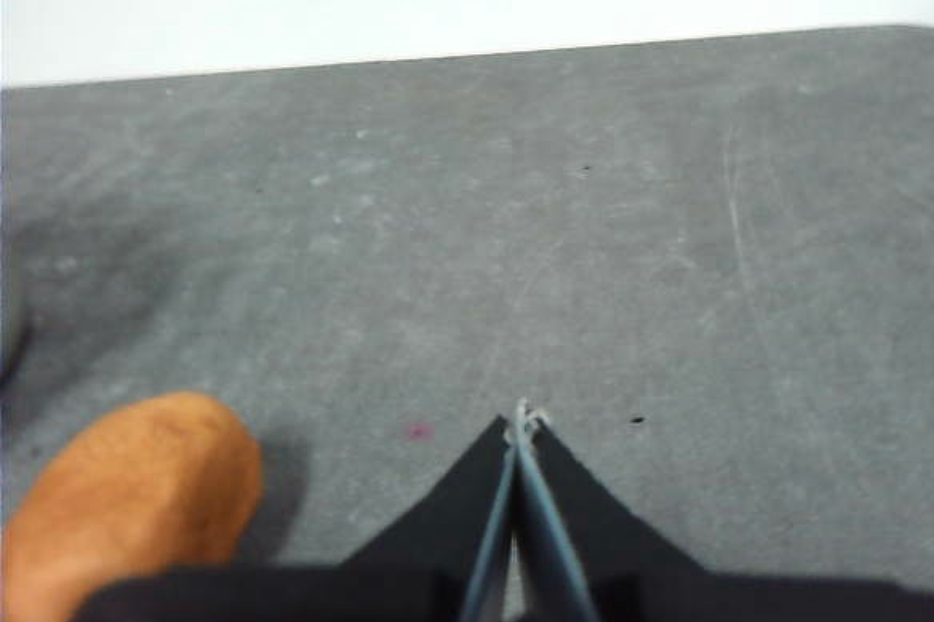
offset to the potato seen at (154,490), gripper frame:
left by 11.0 cm, down by 6.1 cm and forward by 6.5 cm
